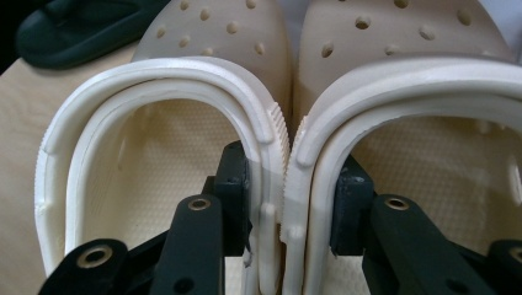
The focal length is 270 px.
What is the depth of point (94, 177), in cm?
11.6
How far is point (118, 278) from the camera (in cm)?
5.5
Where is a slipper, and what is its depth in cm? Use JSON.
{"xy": [100, 202], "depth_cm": 13.5}
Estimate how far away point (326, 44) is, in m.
0.118
